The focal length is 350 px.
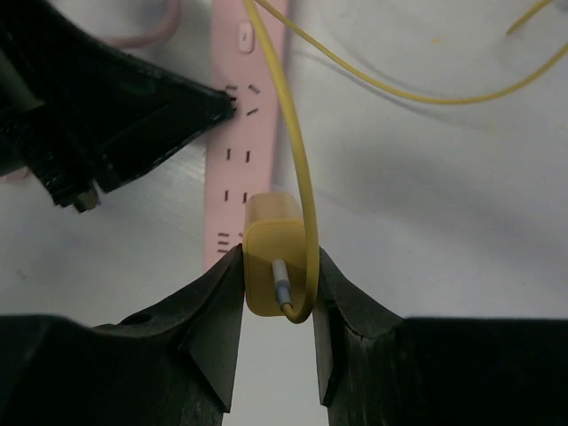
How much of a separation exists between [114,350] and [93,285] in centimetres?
31.4

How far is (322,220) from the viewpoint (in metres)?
0.266

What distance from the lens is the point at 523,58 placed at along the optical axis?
22.1cm

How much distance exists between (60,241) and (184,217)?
0.112m

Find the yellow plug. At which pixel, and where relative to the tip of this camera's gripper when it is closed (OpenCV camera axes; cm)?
(269, 232), offset (-0.3, -1.0, -1.5)

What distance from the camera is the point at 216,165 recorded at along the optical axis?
0.753 feet

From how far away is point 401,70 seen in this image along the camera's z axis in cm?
22.9

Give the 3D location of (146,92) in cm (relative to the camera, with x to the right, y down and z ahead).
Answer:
(-7.3, -6.0, 17.6)

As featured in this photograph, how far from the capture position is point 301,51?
23.0 centimetres

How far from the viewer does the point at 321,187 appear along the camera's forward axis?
25.8cm

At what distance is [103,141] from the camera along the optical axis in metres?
0.168

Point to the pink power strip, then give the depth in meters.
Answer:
[238, 169], 0.229 meters

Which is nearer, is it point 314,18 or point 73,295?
point 314,18

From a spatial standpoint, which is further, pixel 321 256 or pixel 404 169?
pixel 404 169

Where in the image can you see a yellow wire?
[300,151]

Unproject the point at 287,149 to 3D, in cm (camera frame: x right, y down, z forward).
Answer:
(-0.3, -4.4, 25.1)

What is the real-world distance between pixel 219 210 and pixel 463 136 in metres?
0.176

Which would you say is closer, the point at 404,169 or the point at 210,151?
the point at 210,151

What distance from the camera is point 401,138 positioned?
24.3 cm

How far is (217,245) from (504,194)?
8.24 inches
